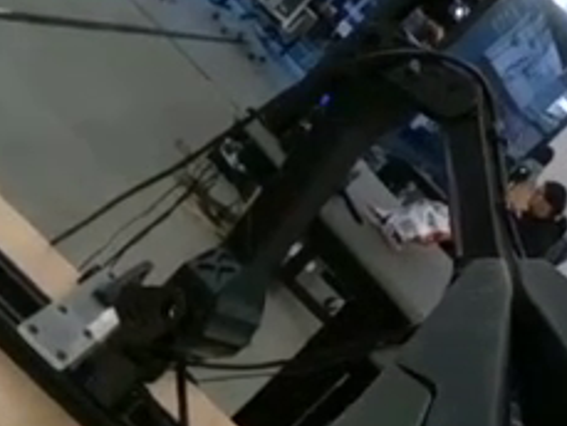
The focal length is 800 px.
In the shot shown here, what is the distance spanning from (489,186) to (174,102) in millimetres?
4255

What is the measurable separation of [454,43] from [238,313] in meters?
0.70

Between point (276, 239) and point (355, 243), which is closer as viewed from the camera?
point (276, 239)

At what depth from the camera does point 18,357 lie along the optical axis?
70.2 cm

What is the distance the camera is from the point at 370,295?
3.962ft

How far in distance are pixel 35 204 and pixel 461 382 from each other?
287.2 cm

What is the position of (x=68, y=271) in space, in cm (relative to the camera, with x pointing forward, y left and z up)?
(85.3, 20.7, -5.5)

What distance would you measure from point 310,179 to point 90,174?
270.9 centimetres

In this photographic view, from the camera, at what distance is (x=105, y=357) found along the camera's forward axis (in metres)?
0.71

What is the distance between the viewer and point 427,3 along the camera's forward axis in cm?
143.3

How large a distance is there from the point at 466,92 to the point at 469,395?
0.55m

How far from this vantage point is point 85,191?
3.15 m

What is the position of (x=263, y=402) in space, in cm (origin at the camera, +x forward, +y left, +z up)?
(126.2, 2.3, -28.3)

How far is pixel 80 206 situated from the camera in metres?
3.04

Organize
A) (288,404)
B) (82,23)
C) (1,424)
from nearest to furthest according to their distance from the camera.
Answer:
1. (1,424)
2. (288,404)
3. (82,23)

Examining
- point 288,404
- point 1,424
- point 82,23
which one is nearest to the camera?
point 1,424

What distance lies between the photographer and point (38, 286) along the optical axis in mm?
793

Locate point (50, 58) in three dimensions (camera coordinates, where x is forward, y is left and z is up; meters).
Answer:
(3.861, 1.041, 0.717)

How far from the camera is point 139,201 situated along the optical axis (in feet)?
11.18

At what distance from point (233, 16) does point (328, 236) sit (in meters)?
3.86

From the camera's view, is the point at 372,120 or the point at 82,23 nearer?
the point at 372,120

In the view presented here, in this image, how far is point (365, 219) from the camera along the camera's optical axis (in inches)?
54.45
